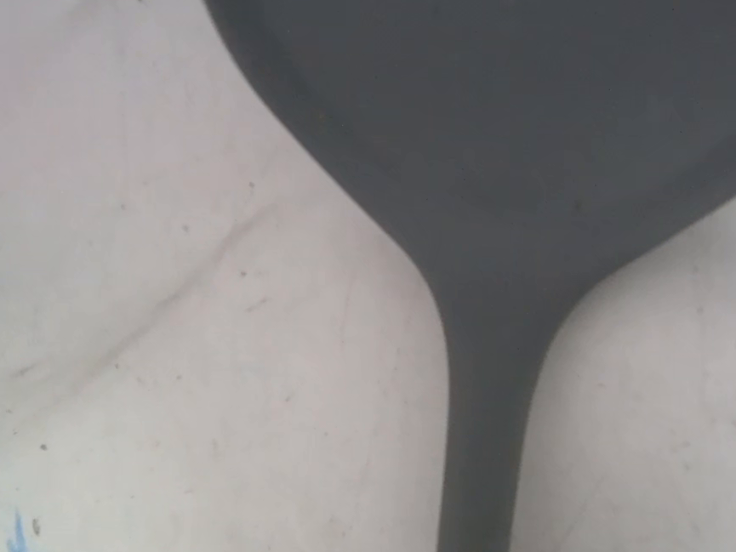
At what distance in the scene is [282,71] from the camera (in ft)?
0.301

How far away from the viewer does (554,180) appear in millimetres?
77

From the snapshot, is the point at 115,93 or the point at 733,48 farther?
the point at 115,93

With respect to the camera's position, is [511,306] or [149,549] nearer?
[511,306]

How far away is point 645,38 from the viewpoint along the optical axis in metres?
0.075

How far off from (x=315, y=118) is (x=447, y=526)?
6.0cm

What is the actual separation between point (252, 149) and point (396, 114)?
0.98 inches

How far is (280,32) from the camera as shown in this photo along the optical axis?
92 mm

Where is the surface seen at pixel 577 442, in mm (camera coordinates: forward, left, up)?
(80, -31, -23)

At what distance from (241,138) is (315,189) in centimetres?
1.5

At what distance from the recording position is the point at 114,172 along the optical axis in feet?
0.344

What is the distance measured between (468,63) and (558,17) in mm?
13

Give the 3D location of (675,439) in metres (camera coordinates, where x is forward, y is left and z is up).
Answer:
(0.075, -0.044, -0.022)

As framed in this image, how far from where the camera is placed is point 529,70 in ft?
0.261

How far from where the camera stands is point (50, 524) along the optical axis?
113 millimetres

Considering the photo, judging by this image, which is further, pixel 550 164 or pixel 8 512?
pixel 8 512

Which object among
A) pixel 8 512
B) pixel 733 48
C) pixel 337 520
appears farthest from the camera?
pixel 8 512

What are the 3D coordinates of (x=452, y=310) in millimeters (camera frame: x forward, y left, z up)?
(80, -12, -5)

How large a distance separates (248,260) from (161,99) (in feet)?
0.093

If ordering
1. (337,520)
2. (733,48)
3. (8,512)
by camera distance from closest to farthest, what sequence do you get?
(733,48)
(337,520)
(8,512)

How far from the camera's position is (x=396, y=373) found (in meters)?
0.089

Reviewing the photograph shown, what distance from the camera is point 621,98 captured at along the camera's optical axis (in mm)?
75
